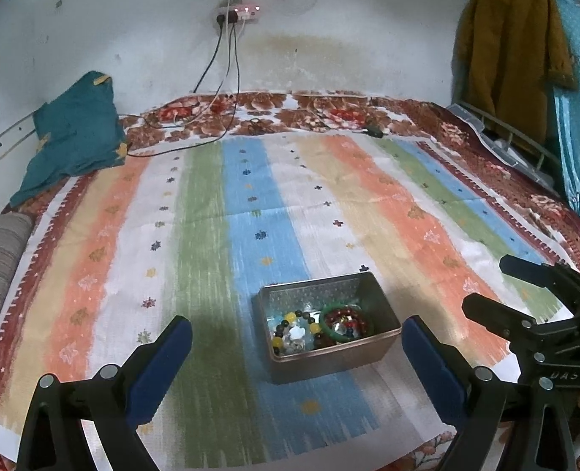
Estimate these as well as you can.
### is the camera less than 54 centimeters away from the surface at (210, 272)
Yes.

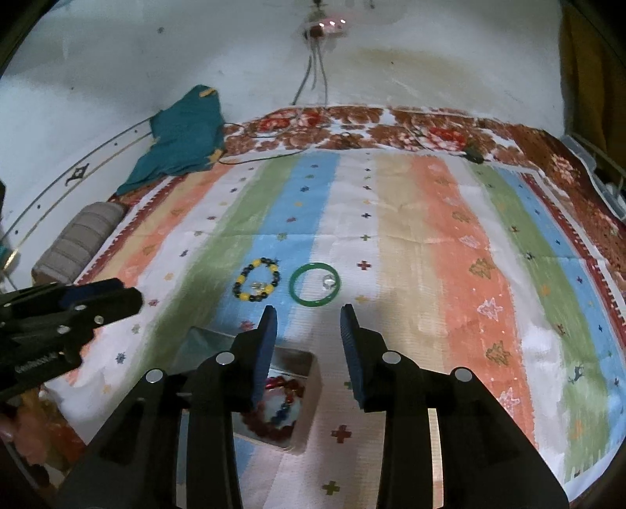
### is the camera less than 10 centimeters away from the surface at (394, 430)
Yes.

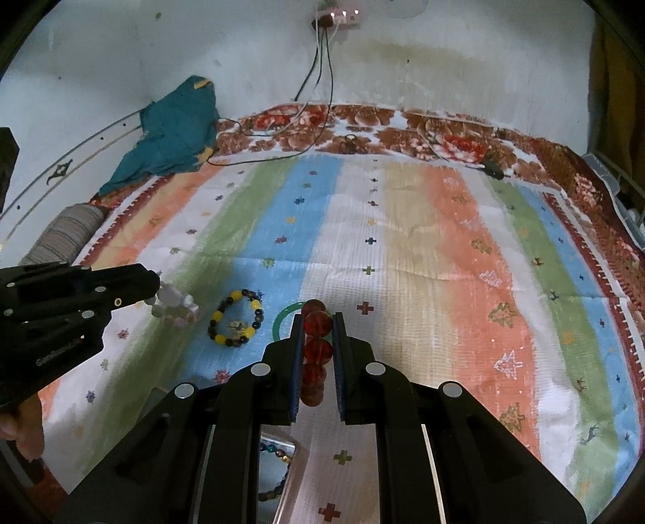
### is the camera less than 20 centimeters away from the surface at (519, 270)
No.

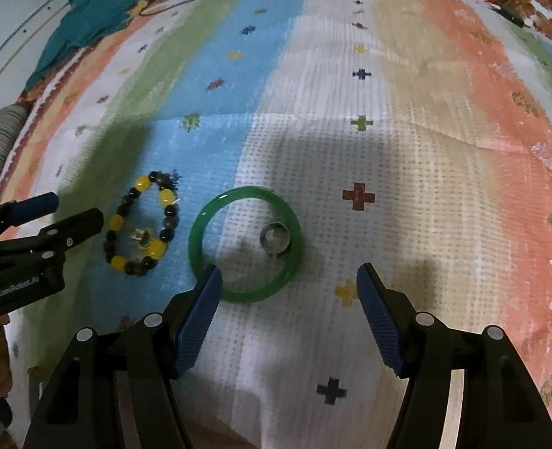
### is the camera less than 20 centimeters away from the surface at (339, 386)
Yes.

